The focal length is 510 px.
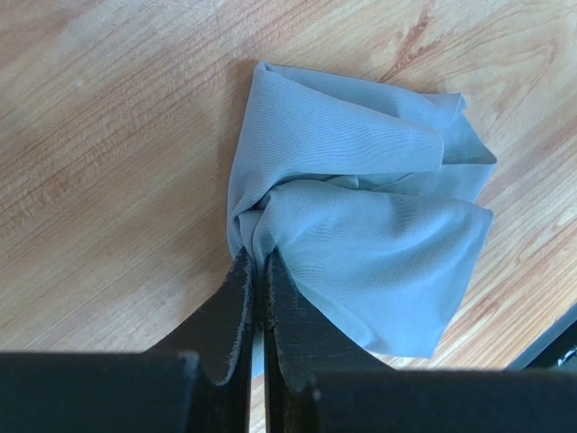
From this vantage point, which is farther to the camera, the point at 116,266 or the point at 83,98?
the point at 116,266

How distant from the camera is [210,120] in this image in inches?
5.11

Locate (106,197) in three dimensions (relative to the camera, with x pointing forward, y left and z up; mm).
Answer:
(124, 45, 5)

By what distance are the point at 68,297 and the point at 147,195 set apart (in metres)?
0.03

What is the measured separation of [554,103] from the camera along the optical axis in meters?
0.20

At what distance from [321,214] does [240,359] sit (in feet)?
0.23

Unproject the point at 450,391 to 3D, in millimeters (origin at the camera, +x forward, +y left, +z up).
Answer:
(34, -10, -11)

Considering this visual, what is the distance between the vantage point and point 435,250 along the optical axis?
16.5cm

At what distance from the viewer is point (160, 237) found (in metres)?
0.14

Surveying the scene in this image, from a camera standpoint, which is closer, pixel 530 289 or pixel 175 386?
pixel 175 386

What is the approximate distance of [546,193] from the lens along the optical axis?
0.748ft

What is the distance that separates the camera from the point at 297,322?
94 millimetres

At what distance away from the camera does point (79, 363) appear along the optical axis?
0.03m

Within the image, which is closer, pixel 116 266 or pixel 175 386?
pixel 175 386

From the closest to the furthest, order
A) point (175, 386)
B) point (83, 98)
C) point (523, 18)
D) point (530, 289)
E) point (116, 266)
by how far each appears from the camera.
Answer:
point (175, 386) < point (83, 98) < point (116, 266) < point (523, 18) < point (530, 289)

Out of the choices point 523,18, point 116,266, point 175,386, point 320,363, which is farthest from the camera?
point 523,18

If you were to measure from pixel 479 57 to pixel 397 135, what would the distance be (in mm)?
49

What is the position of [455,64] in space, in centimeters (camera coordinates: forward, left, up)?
(16.5, -5.4, 4.9)

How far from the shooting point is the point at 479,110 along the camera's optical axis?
0.18 metres

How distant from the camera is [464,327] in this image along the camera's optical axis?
0.794ft

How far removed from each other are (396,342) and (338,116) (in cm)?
8.3

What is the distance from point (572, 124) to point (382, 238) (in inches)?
4.59

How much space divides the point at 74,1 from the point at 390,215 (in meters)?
0.10
